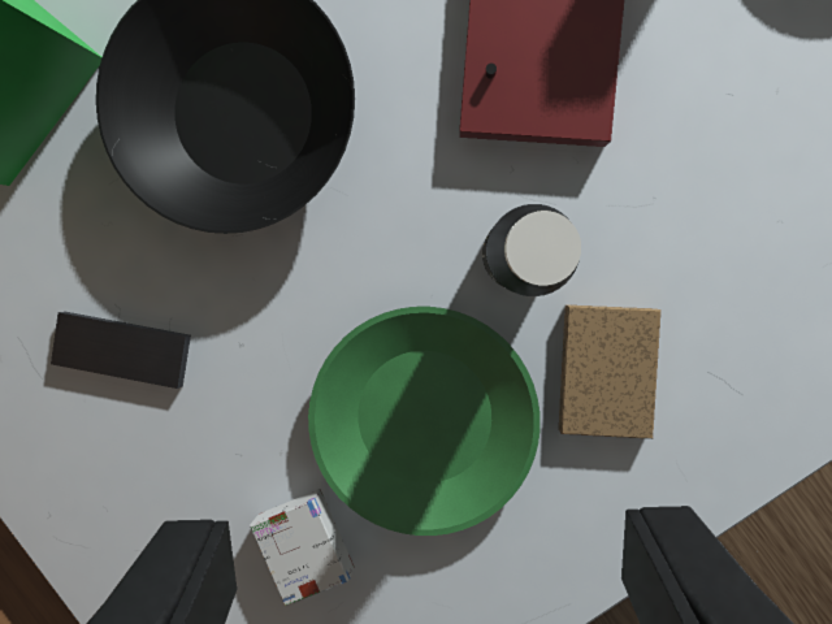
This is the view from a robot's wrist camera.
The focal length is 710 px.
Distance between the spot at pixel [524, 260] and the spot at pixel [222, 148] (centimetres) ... 22
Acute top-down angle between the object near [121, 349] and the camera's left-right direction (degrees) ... 10
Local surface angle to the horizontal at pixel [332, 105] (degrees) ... 47
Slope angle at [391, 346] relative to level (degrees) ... 29
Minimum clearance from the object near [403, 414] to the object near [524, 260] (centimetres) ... 2
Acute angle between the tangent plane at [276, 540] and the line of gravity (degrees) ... 90
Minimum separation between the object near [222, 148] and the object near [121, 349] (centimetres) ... 7
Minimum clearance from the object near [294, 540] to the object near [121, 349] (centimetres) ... 9
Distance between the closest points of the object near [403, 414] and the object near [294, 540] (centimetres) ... 1
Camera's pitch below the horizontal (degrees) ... 85
